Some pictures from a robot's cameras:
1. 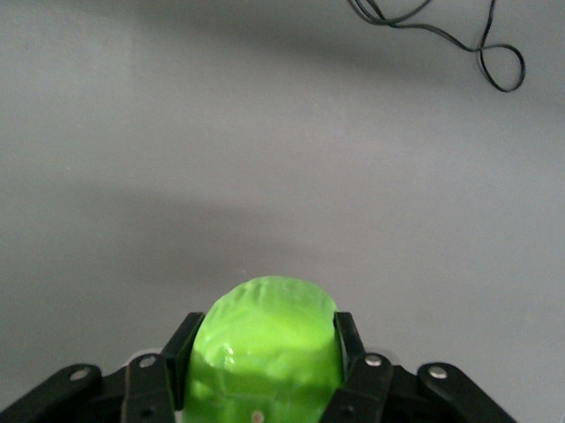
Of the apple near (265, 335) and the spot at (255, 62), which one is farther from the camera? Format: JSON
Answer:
{"value": "spot at (255, 62)"}
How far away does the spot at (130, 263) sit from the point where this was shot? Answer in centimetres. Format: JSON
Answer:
{"value_cm": 51.1}
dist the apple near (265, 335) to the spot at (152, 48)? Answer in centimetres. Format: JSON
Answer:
{"value_cm": 44.3}
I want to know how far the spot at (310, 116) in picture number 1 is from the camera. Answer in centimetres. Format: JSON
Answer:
{"value_cm": 46.6}
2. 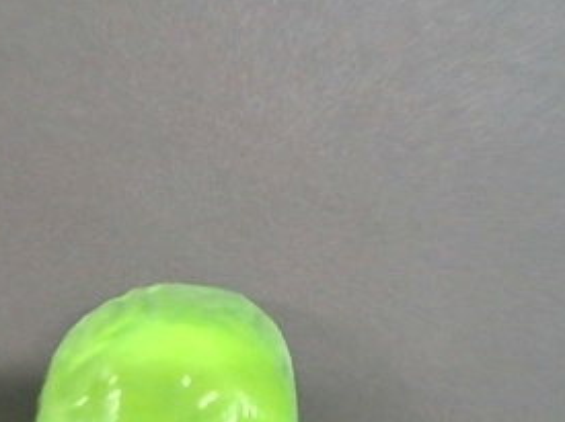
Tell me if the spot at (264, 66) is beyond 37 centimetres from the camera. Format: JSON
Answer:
{"value": false}
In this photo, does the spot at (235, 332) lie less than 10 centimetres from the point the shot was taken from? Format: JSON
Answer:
{"value": false}
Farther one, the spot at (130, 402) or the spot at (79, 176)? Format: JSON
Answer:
{"value": "spot at (79, 176)"}
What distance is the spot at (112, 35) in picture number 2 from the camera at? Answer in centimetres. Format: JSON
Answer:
{"value_cm": 23.0}
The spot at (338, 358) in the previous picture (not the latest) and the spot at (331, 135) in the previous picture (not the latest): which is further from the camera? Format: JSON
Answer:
{"value": "spot at (331, 135) in the previous picture (not the latest)"}
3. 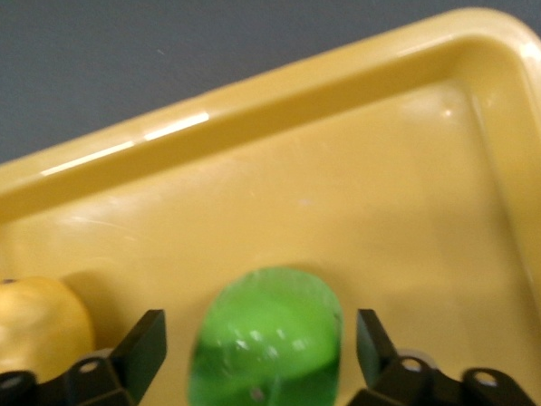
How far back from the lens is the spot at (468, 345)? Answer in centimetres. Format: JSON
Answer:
{"value_cm": 18.4}
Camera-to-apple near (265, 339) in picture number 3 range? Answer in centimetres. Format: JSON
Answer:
{"value_cm": 13.4}
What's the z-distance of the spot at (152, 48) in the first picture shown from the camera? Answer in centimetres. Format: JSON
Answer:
{"value_cm": 44.9}
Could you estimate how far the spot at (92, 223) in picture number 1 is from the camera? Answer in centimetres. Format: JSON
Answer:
{"value_cm": 49.8}
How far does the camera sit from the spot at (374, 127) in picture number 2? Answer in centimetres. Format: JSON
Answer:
{"value_cm": 23.8}
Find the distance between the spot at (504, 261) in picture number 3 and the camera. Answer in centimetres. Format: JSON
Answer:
{"value_cm": 18.2}
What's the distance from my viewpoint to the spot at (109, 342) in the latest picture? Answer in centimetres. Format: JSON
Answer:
{"value_cm": 20.3}
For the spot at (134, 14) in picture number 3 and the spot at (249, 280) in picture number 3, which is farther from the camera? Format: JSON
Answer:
{"value": "spot at (134, 14) in picture number 3"}
